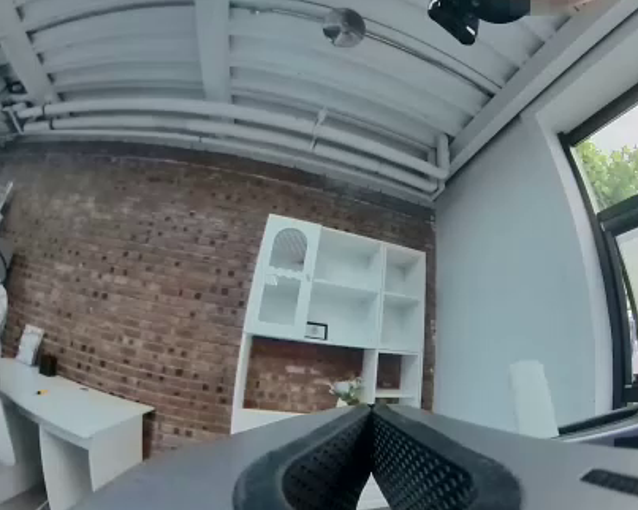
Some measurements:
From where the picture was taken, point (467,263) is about 144 centimetres away.
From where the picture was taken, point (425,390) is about 140 centimetres away.
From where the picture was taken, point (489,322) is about 113 centimetres away.
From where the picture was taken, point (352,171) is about 179 centimetres away.
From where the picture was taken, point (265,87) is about 165 centimetres away.
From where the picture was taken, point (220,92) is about 159 centimetres away.
